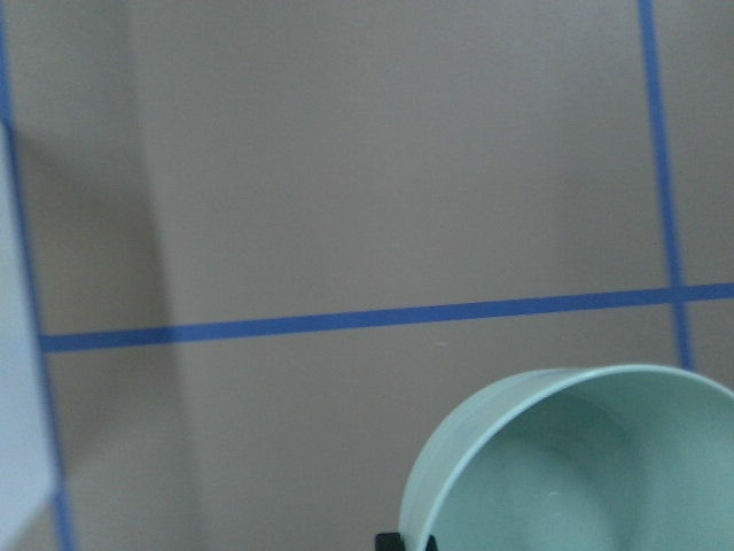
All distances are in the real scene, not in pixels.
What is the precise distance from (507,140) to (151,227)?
0.222m

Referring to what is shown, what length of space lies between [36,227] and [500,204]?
275mm

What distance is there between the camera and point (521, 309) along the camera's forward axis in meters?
0.335

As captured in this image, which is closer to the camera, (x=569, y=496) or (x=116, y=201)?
(x=569, y=496)

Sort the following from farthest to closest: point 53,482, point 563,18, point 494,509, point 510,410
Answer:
point 563,18 > point 53,482 > point 494,509 > point 510,410

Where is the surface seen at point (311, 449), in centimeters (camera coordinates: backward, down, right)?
(-32.2, 10.3, -3.4)

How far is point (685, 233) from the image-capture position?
13.62 inches

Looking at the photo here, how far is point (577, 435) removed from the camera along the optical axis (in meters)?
0.197

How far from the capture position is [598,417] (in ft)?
0.635

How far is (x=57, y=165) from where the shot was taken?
30.6cm

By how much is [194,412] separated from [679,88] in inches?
14.46

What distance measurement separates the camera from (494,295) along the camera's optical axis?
333 millimetres

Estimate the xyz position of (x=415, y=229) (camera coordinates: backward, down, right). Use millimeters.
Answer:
(-328, -31, 30)

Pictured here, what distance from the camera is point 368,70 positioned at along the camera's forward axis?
1.066 ft

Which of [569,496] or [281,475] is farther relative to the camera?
[281,475]

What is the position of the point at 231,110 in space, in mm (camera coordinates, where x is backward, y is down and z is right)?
(-317, -100, -81)

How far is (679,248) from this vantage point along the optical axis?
1.134ft

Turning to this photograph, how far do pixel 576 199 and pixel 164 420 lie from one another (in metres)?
0.286

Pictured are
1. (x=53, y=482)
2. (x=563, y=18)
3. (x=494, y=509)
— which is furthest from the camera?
(x=563, y=18)

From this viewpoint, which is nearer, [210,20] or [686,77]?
[210,20]

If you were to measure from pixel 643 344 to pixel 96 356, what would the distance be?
336mm

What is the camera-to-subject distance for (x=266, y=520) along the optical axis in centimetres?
31.9

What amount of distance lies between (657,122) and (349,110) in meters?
0.200
